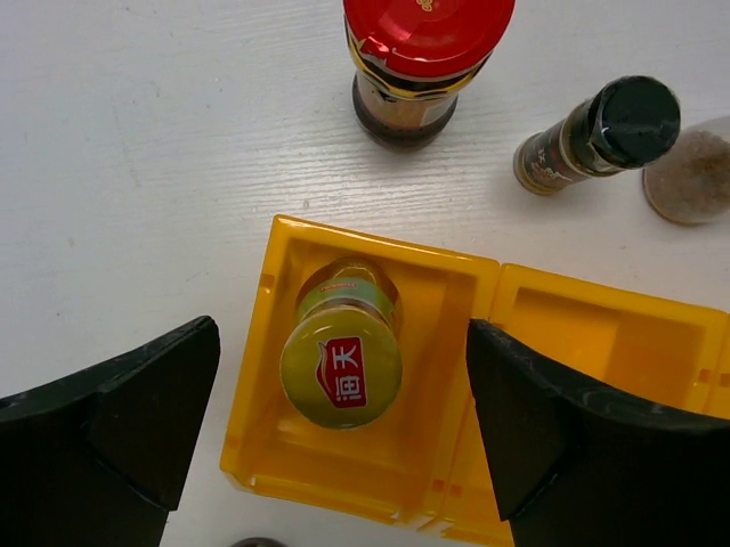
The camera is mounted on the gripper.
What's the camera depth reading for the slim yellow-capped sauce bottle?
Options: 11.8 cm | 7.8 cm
11.8 cm

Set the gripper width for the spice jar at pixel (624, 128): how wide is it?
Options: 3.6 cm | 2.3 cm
3.6 cm

